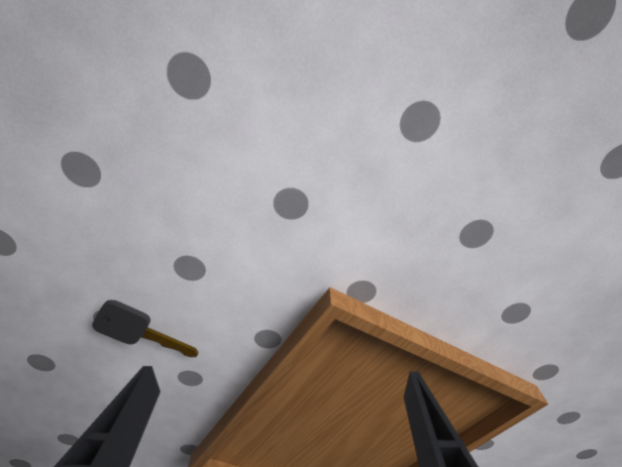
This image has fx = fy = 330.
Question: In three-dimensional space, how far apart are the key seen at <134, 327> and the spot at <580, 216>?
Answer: 21.9cm

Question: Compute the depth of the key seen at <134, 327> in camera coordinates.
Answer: 17.5cm

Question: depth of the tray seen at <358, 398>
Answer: 20.8cm

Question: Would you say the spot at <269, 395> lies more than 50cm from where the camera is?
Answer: no

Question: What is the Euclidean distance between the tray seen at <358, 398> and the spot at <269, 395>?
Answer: 5.5cm

